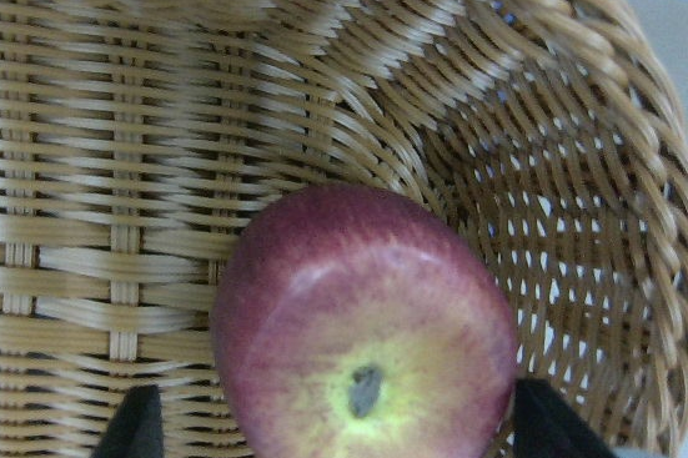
Determine if the basket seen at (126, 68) is positioned left of the end effector. Write 1 for yes and 0 for no. -> 1
Report fingertip-to-maroon apple range. -> 4.3 cm.
Along the approach vector, what's the offset from the TCP to the basket? -> 2.9 cm.
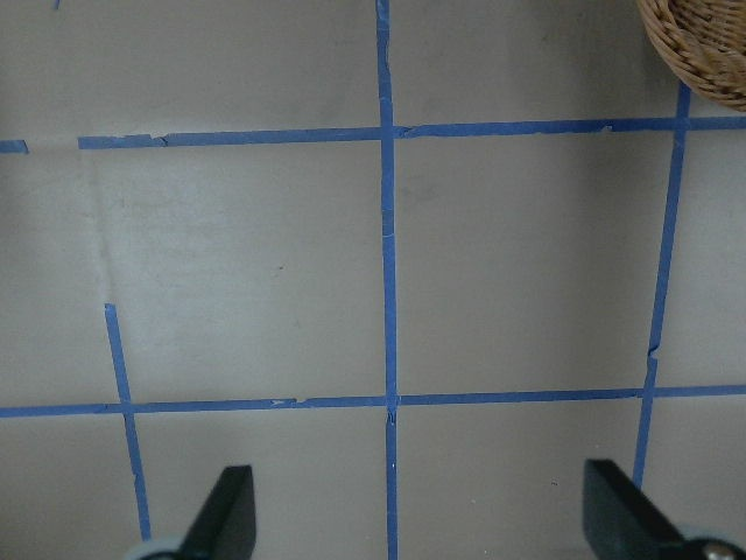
Determine if the basket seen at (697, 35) is positioned left of the end effector. Write 1 for yes and 0 for no. -> 0
Along the approach vector, what's the offset from the TCP to the basket? -> 26.6 cm.
